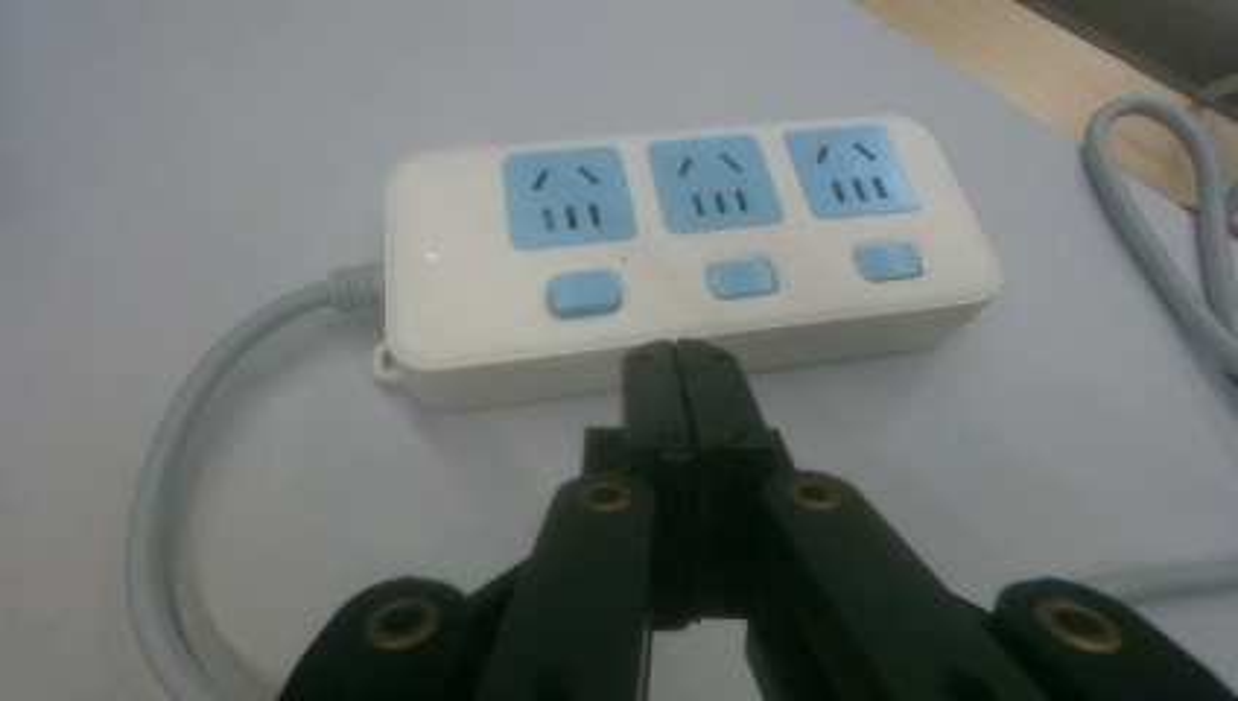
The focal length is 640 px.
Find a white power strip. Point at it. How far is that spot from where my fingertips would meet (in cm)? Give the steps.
Where the fingertips would meet: at (668, 387), depth: about 11.2 cm
White power strip: at (772, 240), depth: about 17.4 cm
Forward = object depth - fingertip depth = 17.4 - 11.2 = 6.2 cm
Right of the fingertips: about 3.3 cm
Down from the fingertips: about -3.6 cm
Straight-line distance = sqrt(forward^2 + right^2 + down^2) = sqrt(6.2^2 + 3.3^2 + (-3.6)^2) = 7.9 cm
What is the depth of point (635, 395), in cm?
9.5
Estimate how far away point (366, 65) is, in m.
0.24
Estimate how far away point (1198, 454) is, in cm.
18.5
